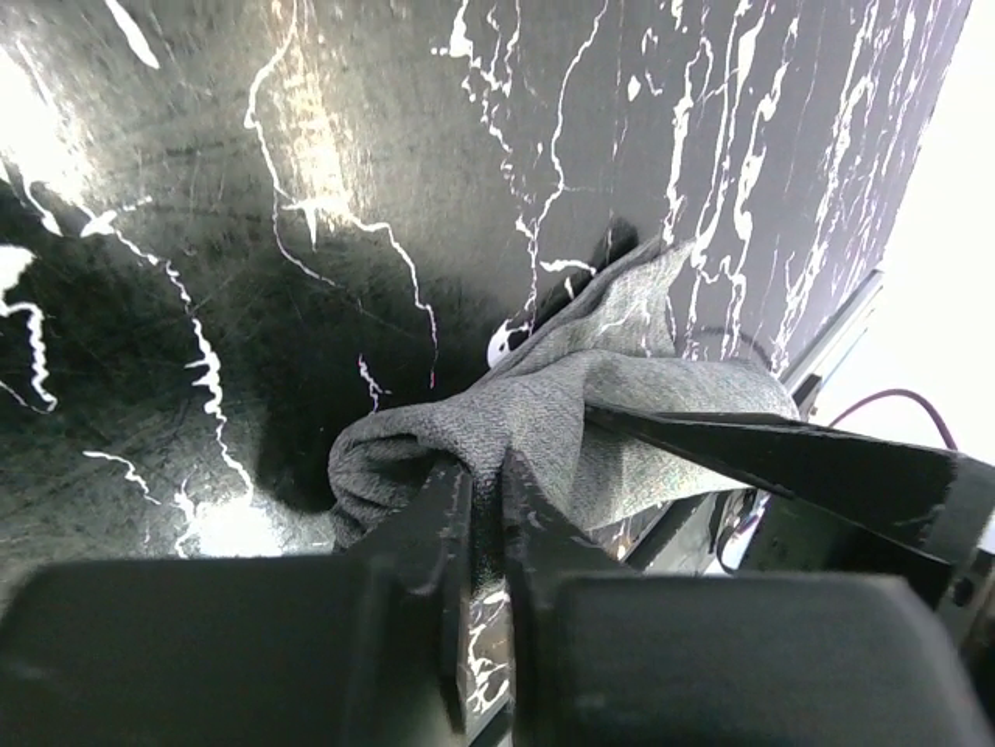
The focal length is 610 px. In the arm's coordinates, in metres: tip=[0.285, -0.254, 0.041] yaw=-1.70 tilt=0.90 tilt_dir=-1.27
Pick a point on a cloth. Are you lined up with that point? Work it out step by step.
Cloth: pixel (602, 350)
Where the gripper would land if lowered vertically: (492, 457)
Gap right in the picture ≈ 0.084 m
Gap up in the picture ≈ -0.010 m, ignoring height (the point only appears above the landing spot because of the viewpoint)
Picture right, in the arm's axes = (cos(yaw), sin(yaw)) = (cos(-1.70), sin(-1.70)) = (-0.129, -0.992)
Picture up, in the arm's axes = (-sin(yaw), cos(yaw)) = (0.992, -0.129)
Move = gap right · picture right + gap up · picture up = 0.084 · (-0.129, -0.992) + (-0.010) · (0.992, -0.129) = (-0.021, -0.082) m
Target = tip + move = (0.285, -0.254) + (-0.021, -0.082) = (0.264, -0.336) m
Length of the move = √((-0.021)² + (-0.082)²) = 0.085 m
Lined up (within 0.02 m)? 0.085 ≥ 0.02, so no
